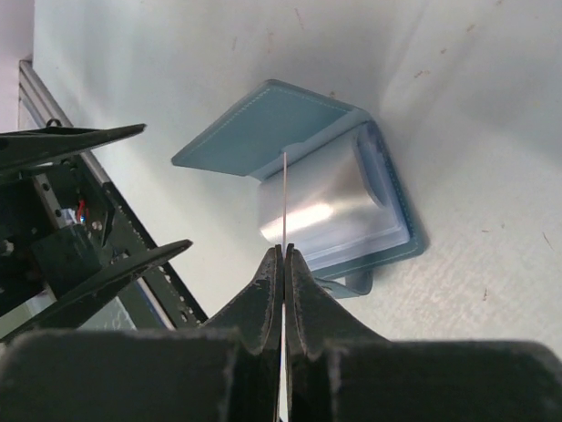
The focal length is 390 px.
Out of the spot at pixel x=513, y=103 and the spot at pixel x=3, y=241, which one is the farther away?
the spot at pixel x=3, y=241
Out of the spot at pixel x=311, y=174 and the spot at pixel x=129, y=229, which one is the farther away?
the spot at pixel x=129, y=229
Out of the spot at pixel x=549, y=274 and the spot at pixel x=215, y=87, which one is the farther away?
the spot at pixel x=215, y=87
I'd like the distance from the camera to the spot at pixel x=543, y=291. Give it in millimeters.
179 millimeters
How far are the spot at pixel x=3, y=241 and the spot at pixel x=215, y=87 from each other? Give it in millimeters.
188 millimeters
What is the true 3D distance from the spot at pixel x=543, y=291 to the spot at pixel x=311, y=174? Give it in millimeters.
138 millimeters
